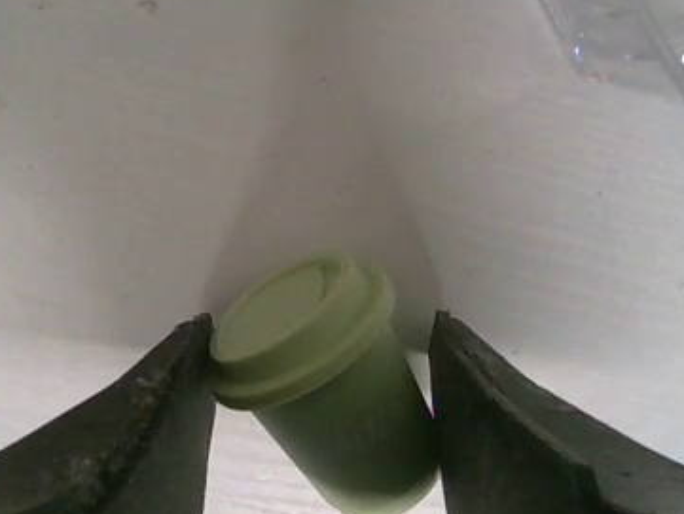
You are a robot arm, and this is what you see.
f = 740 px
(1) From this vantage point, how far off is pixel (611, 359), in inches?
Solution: The camera is 5.9 in from pixel (611, 359).
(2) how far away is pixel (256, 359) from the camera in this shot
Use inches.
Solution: Roughly 4.7 in from the viewpoint.
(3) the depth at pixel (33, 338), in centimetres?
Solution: It's about 14.4 cm away.
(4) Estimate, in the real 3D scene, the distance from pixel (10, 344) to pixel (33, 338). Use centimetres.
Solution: Roughly 0.5 cm in a straight line.
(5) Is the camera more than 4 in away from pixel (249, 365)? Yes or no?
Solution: Yes
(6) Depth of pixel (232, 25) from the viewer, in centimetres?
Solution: Maybe 13.1 cm.
